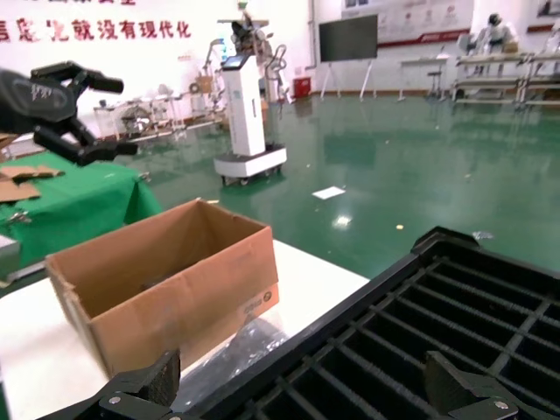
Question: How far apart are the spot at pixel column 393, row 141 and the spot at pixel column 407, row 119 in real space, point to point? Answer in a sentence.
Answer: In the real scene, the spot at pixel column 393, row 141 and the spot at pixel column 407, row 119 are separated by 1.20 m, point to point.

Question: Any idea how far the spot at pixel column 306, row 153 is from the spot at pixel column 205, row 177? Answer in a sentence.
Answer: Between the spot at pixel column 306, row 153 and the spot at pixel column 205, row 177, the distance is 1.28 m.

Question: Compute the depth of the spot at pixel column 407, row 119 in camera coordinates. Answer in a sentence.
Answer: The distance from the camera to the spot at pixel column 407, row 119 is 5.34 m.

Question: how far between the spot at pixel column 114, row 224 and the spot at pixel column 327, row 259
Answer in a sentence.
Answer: The spot at pixel column 327, row 259 lies at a distance from the spot at pixel column 114, row 224 of about 1.23 m.

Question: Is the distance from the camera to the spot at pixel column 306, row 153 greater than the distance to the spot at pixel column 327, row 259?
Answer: yes

